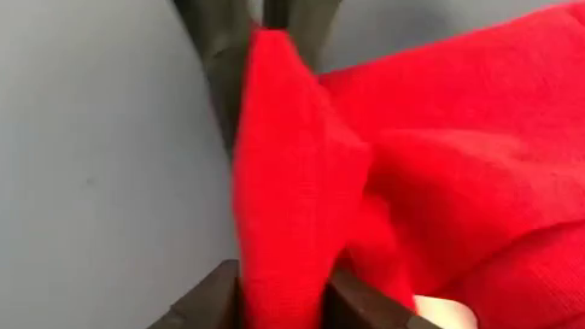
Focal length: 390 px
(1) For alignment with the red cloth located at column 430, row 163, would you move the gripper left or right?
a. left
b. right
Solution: b
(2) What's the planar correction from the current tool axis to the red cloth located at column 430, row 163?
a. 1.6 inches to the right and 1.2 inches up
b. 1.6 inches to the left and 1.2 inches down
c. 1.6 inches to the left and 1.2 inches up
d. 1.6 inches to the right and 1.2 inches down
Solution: a
